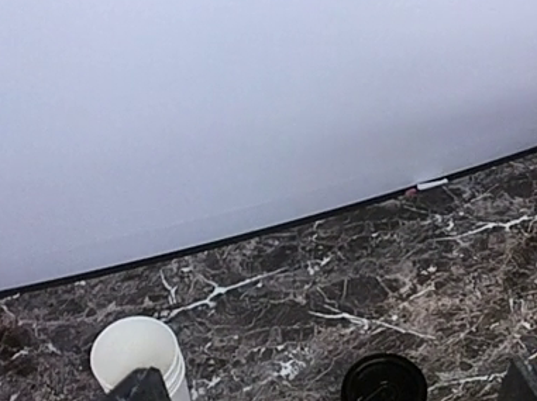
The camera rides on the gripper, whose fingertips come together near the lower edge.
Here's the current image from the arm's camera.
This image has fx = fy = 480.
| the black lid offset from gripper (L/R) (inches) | 2.4 right |
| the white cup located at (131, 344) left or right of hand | left |
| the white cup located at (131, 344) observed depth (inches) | 16.2 |
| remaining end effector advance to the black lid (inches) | 10.2 |
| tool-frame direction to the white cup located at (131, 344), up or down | down |
